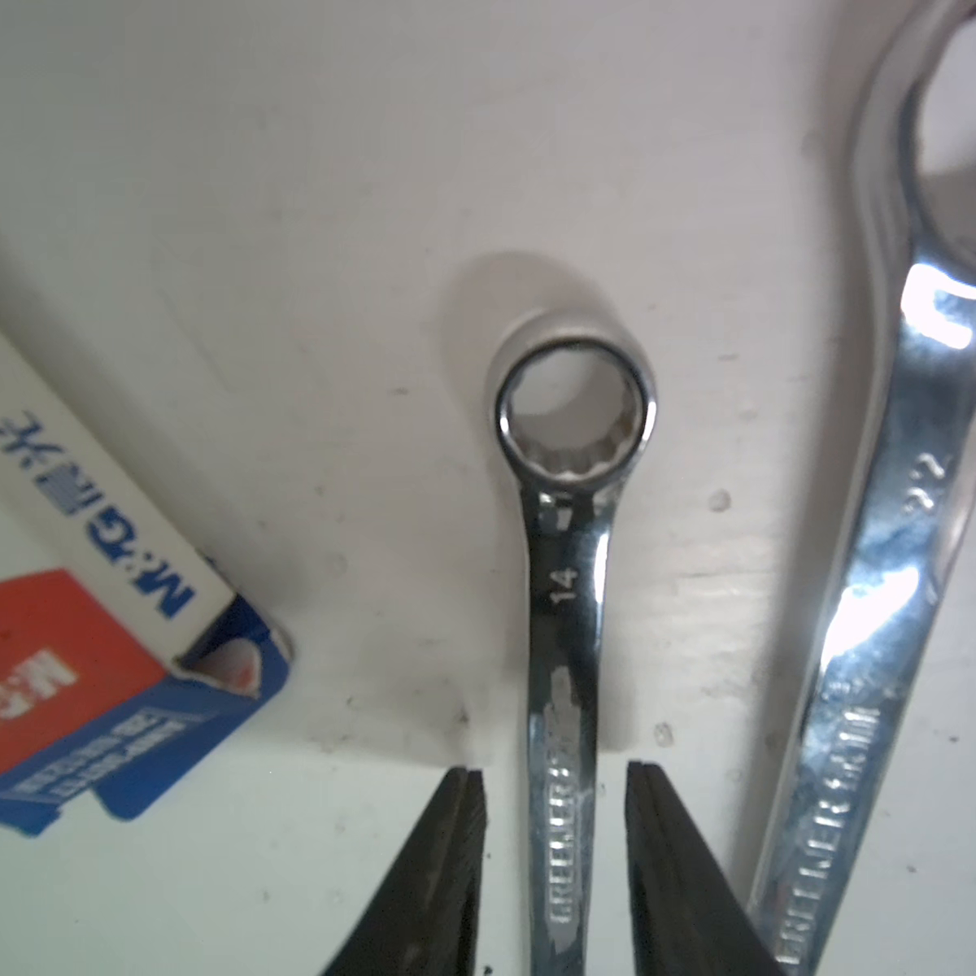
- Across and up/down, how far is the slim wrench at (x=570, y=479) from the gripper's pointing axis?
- 0.001 m right, 0.053 m up.
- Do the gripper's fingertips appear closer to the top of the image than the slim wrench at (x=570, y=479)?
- No.
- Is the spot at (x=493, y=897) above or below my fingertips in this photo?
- Below.
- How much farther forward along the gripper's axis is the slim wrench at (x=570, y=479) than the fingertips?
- 0.007 m forward.
